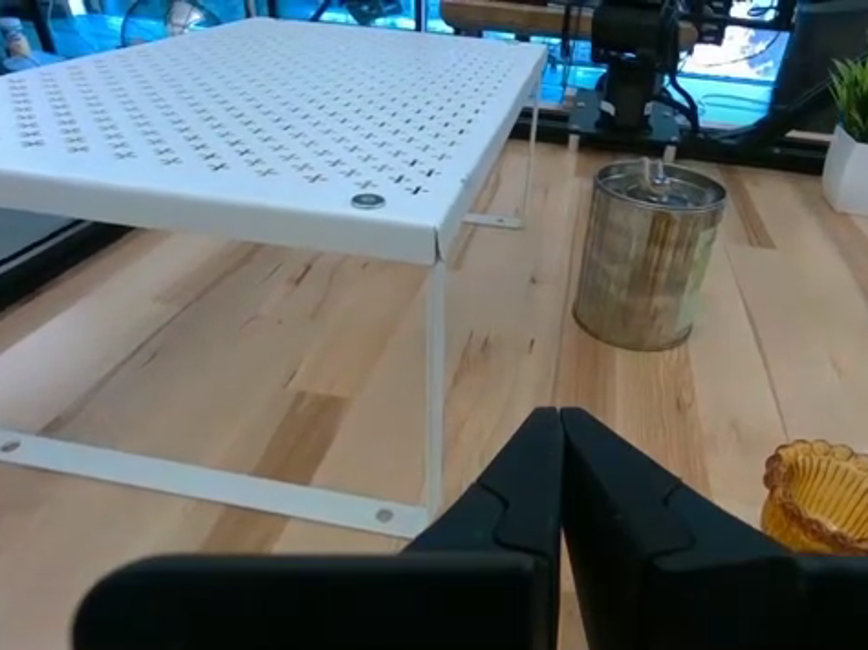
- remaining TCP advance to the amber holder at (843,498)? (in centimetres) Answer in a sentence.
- Only counting the approach direction, the amber holder at (843,498) is forward of the fingertip plane by 4.8 centimetres.
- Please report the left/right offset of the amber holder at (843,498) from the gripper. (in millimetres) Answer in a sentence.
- Laterally, the amber holder at (843,498) lies away from the gripper tips by 87 millimetres to the right.
